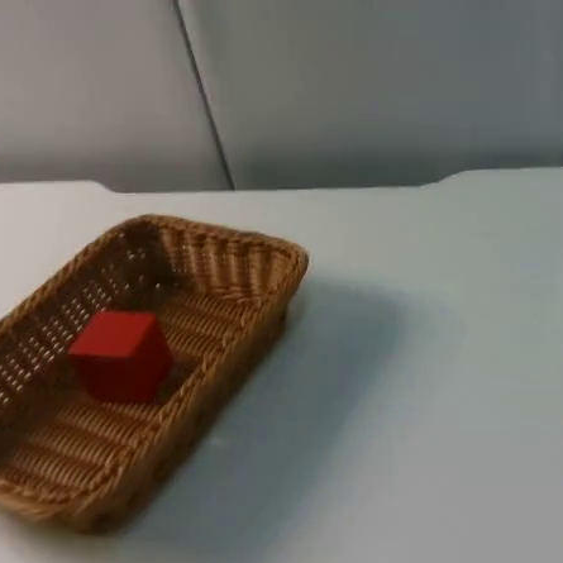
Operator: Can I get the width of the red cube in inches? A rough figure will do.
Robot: The real-world width of the red cube is close to 3 inches.
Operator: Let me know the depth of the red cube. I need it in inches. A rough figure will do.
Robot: The range from the camera to the red cube is 23 inches.
